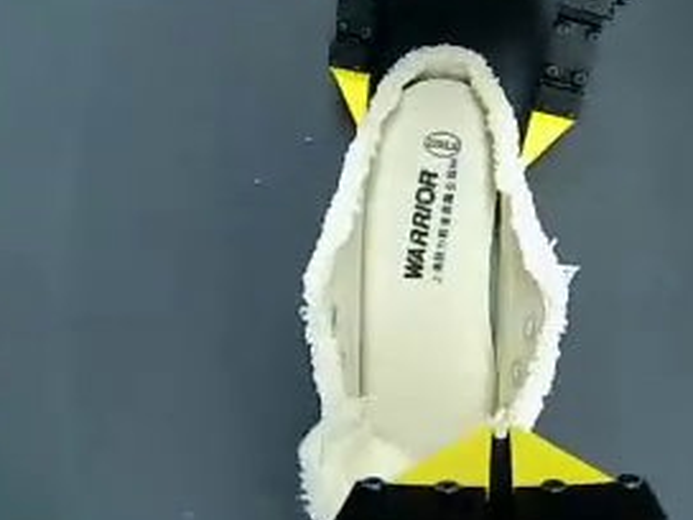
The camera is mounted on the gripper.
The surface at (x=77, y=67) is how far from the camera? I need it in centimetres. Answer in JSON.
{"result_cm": 31.6}
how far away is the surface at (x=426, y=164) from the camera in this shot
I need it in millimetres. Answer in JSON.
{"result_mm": 244}
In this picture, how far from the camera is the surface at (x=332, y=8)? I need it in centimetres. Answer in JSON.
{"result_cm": 27.9}
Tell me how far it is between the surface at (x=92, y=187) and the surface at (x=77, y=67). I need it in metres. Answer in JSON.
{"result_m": 0.084}
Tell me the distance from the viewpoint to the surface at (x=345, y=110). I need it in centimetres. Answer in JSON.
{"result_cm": 27.7}
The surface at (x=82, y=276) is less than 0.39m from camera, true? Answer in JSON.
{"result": true}
